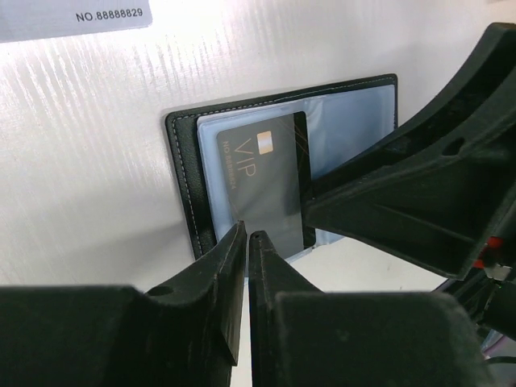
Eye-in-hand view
how far from the black VIP credit card at (262,182) are the gripper tips right now
Options: 1.6 cm | 3.5 cm
3.5 cm
